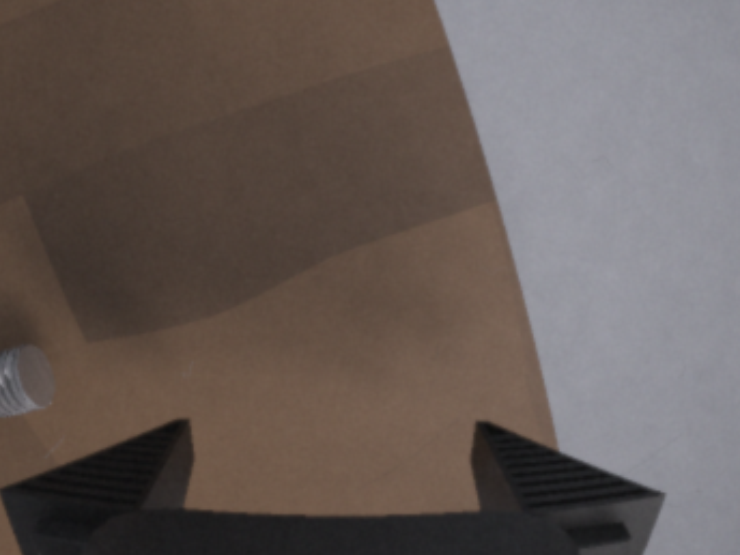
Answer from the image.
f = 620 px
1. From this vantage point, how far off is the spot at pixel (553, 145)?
16.2 cm.
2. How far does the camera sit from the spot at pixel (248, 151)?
Estimated at 15.5 cm.
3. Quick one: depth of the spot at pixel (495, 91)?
Estimated at 15.6 cm.
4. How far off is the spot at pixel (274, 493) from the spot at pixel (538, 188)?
About 12.7 cm.
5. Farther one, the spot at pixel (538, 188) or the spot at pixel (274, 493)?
The spot at pixel (274, 493), I'd say.
